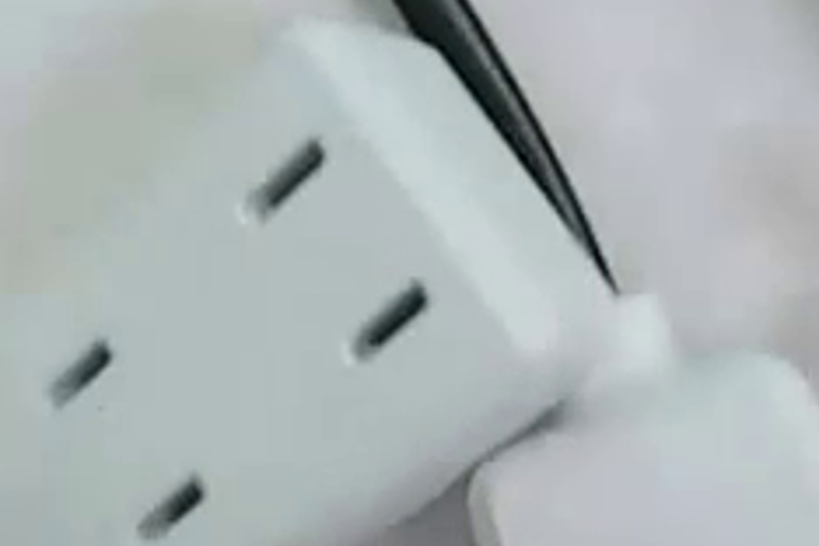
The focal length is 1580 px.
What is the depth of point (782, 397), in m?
0.115
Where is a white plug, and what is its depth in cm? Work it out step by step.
Position in the image: (337, 302)
Edge pixels: (119, 223), (359, 537)
Size in pixels = √((359 − 119)² + (537 − 223)²) = 395 px
Actual size ≈ 2.9 cm
Distance from the camera = focal length × actual size / size in pixels = 1580 × 2.9 / 395 = 11.6 cm
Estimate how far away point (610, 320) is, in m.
0.118
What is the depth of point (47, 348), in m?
0.120
